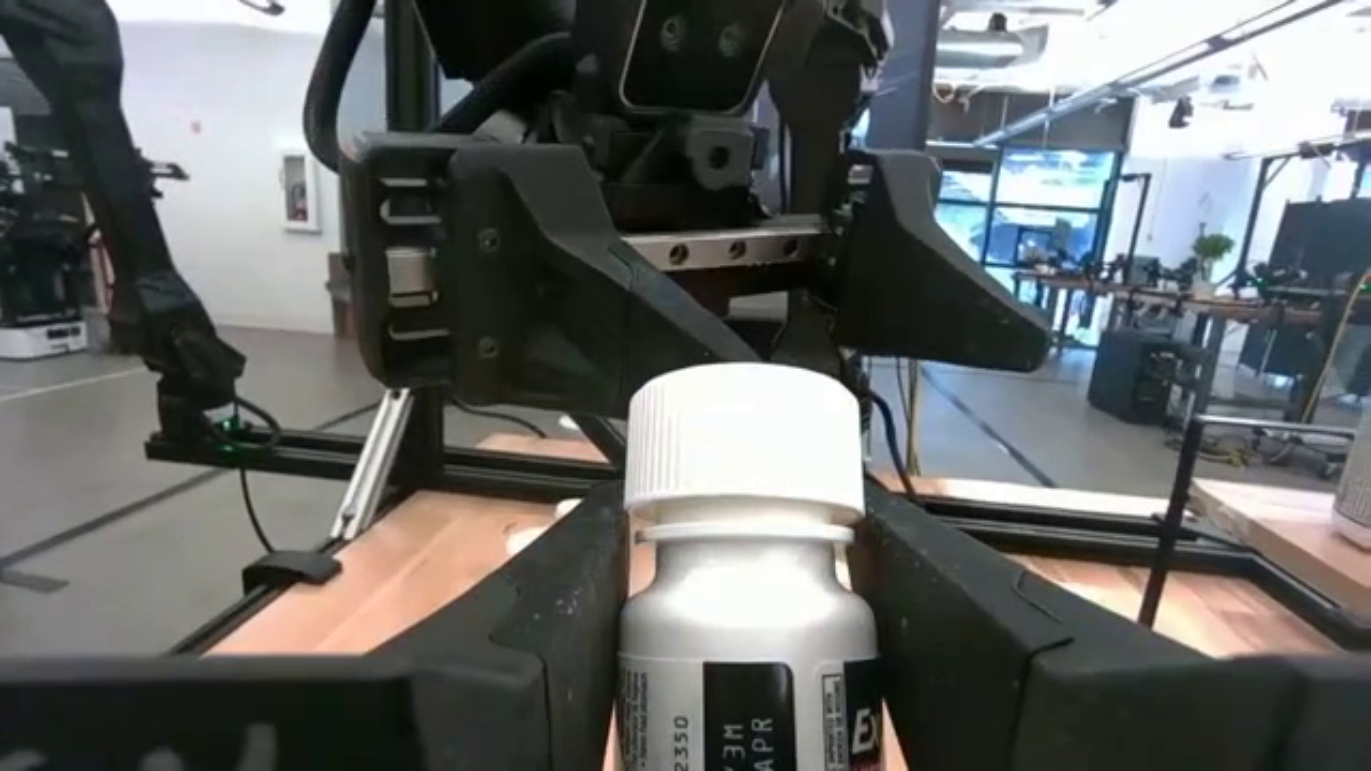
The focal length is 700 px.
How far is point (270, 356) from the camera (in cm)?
417.1
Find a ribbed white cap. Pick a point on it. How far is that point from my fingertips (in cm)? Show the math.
Where the fingertips would meet: at (748, 506), depth ≈ 10.9 cm
Ribbed white cap: at (744, 429), depth ≈ 8.5 cm
Forward = object depth - fingertip depth = 8.5 - 10.9 = -2.4 cm
Right of the fingertips ≈ -0.3 cm
Down from the fingertips ≈ -1.3 cm
Total distance = sqrt(forward^2 + right^2 + down^2) = sqrt((-2.4)^2 + (-0.3)^2 + (-1.3)^2) = 2.7 cm
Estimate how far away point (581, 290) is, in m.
0.145
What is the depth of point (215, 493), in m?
2.505
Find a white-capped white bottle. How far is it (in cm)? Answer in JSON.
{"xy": [750, 677], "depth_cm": 7.7}
